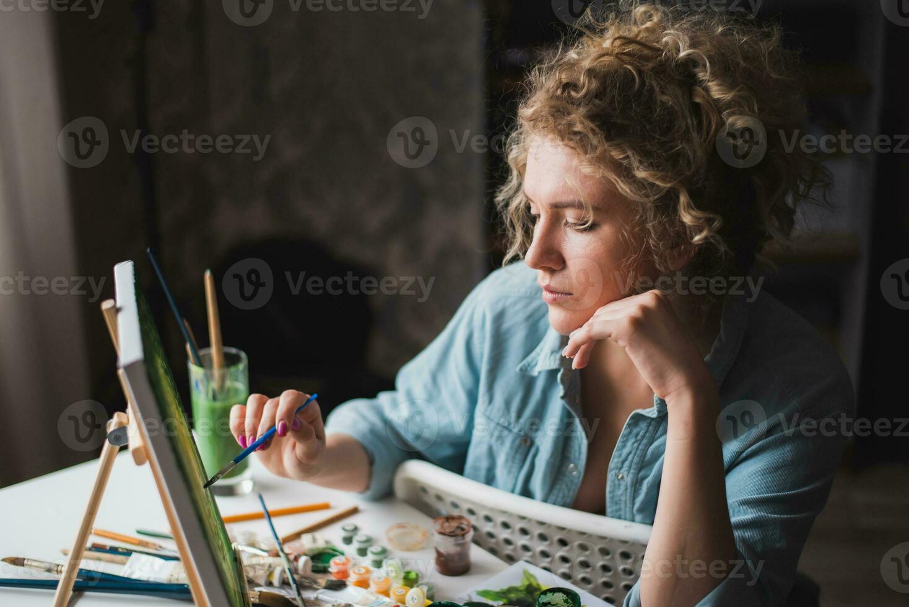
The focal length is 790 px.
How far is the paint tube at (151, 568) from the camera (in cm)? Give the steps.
Opposite edges: (123, 567), (187, 576)
Real size parallel to the image plane ≈ 8.0 cm
Apparent size = sqrt((187 - 123)^2 + (576 - 567)^2) = 65 px
Depth = focal length * real size / apparent size = 790 * 8.0 / 65 = 97.2 cm
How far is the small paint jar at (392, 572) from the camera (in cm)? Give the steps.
Opposite edges: (392, 558), (392, 583)
Real size parallel to the image plane ≈ 3.3 cm
Apparent size = 583 - 558 = 25 px
Depth = focal length * real size / apparent size = 790 * 3.3 / 25 = 104.3 cm
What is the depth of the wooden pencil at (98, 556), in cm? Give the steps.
Opposite edges: (60, 550), (127, 560)
Real size parallel to the image plane ≈ 8.7 cm
Apparent size = sqrt((127 - 60)^2 + (560 - 550)^2) = 68 px
Depth = focal length * real size / apparent size = 790 * 8.7 / 68 = 101.1 cm
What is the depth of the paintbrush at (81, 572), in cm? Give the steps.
Opposite edges: (9, 556), (139, 580)
Real size parallel to the image plane ≈ 16.2 cm
Apparent size = sqrt((139 - 9)^2 + (580 - 556)^2) = 132 px
Depth = focal length * real size / apparent size = 790 * 16.2 / 132 = 97.0 cm
